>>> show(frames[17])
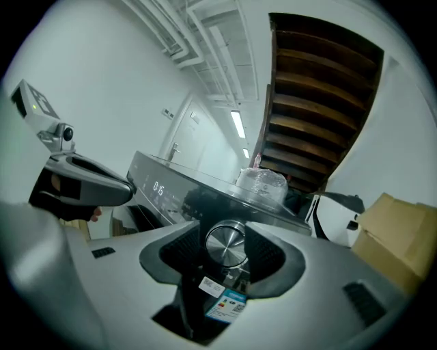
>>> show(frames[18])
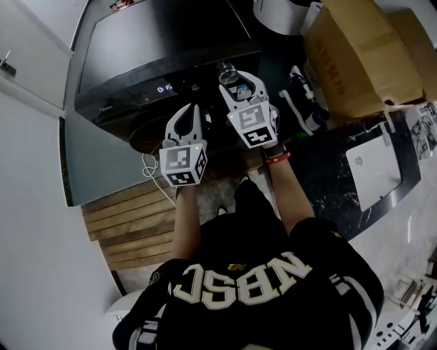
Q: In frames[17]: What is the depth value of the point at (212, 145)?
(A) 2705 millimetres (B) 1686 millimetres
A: (A)
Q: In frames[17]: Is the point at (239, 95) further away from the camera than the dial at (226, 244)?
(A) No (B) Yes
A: (B)
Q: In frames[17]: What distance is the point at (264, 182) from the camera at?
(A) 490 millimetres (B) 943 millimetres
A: (B)
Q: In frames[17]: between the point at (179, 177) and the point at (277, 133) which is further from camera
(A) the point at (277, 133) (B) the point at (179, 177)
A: (A)
